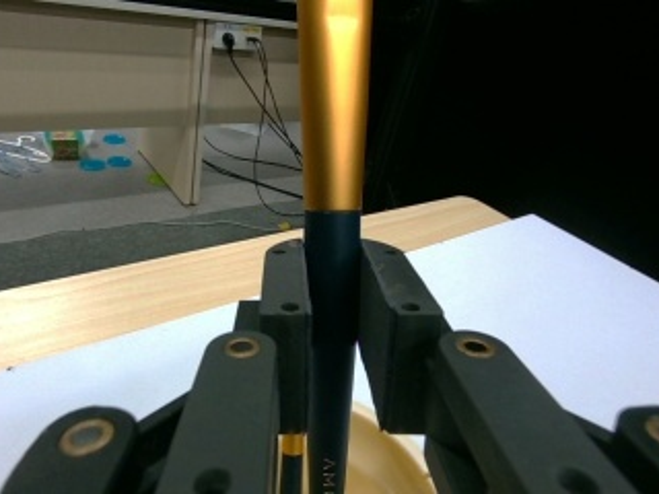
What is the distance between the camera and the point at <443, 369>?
67 mm
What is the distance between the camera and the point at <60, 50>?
1165 mm
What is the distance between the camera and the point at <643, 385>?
366 mm
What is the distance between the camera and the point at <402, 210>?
582 mm
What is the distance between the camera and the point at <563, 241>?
549 mm
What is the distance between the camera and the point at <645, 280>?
510 mm
